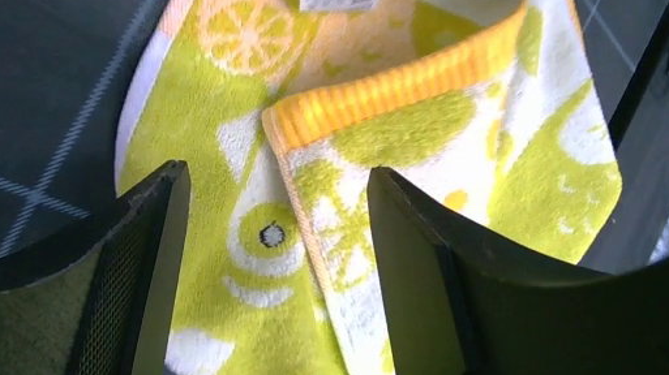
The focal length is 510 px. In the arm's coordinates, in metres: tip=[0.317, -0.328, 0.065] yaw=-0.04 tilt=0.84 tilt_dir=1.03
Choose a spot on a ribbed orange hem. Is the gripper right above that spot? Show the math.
Ribbed orange hem: at (304, 119)
Where the gripper would land: (221, 143)
Error right in the image ≈ 0.028 m
Error up in the image ≈ 0.008 m
Image right, in the arm's axes = (cos(yaw), sin(yaw)) = (cos(-0.04), sin(-0.04)) = (0.999, -0.040)
Image up, in the arm's axes = (-sin(yaw), cos(yaw)) = (0.040, 0.999)
Move = error right × image right + error up × image up = 0.028 × (0.999, -0.040) + 0.008 × (0.040, 0.999) = (0.028, 0.007) m
New position = tip + move = (0.317, -0.328) + (0.028, 0.007) = (0.345, -0.321) m
Length of the move = √(0.028² + 0.007²) = 0.029 m
Lined up (within 0.02 m)? 0.029 ≥ 0.02, so no
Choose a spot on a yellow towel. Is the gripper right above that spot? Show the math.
Yellow towel: at (460, 90)
Where the gripper would land: (221, 143)
Error right in the image ≈ 0.077 m
Error up in the image ≈ 0.019 m
Image right, in the arm's axes = (cos(yaw), sin(yaw)) = (cos(-0.04), sin(-0.04)) = (0.999, -0.040)
Image up, in the arm's axes = (-sin(yaw), cos(yaw)) = (0.040, 0.999)
Move = error right × image right + error up × image up = 0.077 × (0.999, -0.040) + 0.019 × (0.040, 0.999) = (0.078, 0.016) m
New position = tip + move = (0.317, -0.328) + (0.078, 0.016) = (0.395, -0.312) m
Length of the move = √(0.078² + 0.016²) = 0.080 m
Lined up (within 0.02 m)? 0.080 ≥ 0.02, so no
